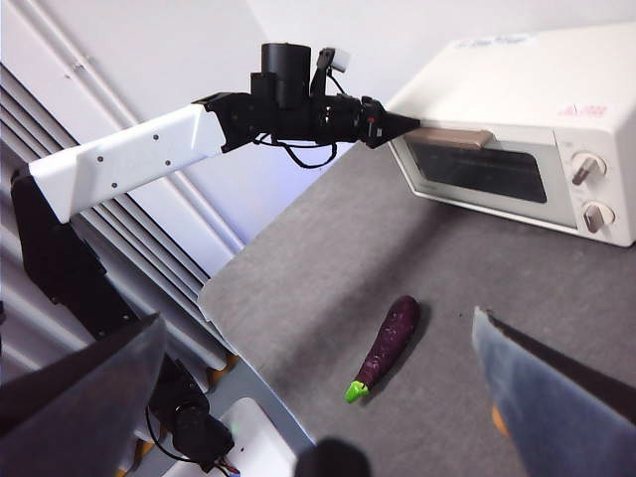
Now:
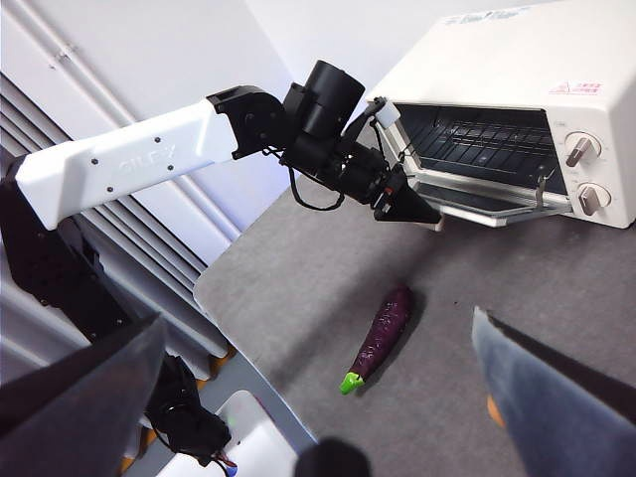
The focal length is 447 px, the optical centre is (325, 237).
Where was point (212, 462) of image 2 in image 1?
[214, 468]
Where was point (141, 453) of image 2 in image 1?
[135, 466]
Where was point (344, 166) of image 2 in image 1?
moved
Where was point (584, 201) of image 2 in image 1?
[589, 219]
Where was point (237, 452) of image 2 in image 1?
[240, 459]
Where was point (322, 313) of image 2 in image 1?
[327, 323]
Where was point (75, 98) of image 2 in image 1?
[87, 107]
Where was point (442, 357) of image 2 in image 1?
[447, 368]
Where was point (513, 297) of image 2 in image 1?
[517, 311]
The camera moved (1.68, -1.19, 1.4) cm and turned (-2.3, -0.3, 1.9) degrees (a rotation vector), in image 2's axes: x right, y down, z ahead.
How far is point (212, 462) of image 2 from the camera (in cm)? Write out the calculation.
Same point in image 1: (214, 468)
Lens distortion: small
With the camera's turn undone = (214, 468) rotated by (2.3, 0.3, -1.9) degrees = (226, 449)
Shift in x = 226 - 212 = 14 px
Pixels from centre = 226 - 325 = -99 px
Depth = (focal length * move right - pixels from centre * move ahead) / shift = (447 * 1.68 - (-99) * 1.4) / 14 = (750.96 - (-138.6)) / 14 = 889.56 / 14 = 63.5 cm
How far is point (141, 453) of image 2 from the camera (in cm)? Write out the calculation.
Same point in image 1: (135, 466)
Lens distortion: small
With the camera's turn undone = (135, 466) rotated by (2.3, 0.3, -1.9) degrees = (149, 449)
Shift in x = 149 - 141 = 8 px, too small to triangulate
Depth ~ 175.3 cm
